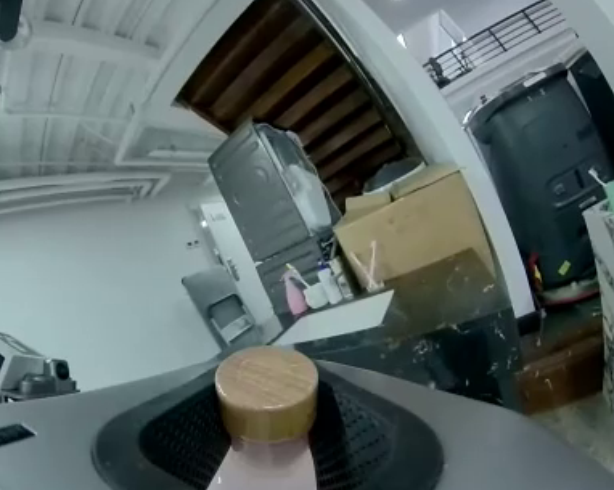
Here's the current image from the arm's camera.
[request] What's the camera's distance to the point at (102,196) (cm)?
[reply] Approximately 202 centimetres.
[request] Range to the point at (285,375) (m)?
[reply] Roughly 0.08 metres.
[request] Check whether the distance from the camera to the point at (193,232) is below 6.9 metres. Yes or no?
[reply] yes
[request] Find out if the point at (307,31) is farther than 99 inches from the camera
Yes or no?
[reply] no
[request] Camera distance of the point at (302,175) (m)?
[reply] About 1.50 metres.
